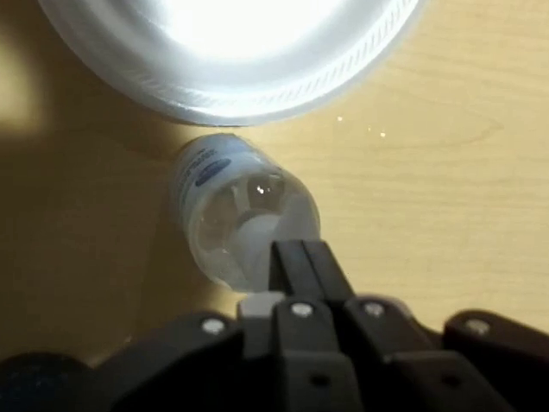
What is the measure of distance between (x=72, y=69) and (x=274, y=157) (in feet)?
0.407

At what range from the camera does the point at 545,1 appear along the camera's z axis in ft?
1.278

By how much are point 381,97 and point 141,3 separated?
0.484ft

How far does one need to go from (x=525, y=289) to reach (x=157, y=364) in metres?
0.386

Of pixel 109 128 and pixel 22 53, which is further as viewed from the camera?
pixel 109 128

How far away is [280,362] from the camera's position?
0.346ft

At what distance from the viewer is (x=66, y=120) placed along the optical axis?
1.083 feet

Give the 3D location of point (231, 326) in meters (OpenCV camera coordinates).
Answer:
(-0.008, 0.023, 0.122)

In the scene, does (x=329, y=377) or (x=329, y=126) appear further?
(x=329, y=126)

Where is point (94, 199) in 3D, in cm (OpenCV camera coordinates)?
(-10.1, -0.4, 34.6)

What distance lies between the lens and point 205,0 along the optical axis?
332 millimetres

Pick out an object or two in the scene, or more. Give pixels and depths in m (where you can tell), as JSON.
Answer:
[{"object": "bottle", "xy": [222, 181]}, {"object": "plate", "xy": [74, 12], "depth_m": 0.311}]

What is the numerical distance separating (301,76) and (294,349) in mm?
255

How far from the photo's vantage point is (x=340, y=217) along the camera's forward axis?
0.393 metres

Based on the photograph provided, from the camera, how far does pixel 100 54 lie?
0.318 m

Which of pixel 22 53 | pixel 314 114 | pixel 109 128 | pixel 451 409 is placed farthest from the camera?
pixel 314 114

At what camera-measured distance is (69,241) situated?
1.143 feet

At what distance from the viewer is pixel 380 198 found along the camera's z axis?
0.397m
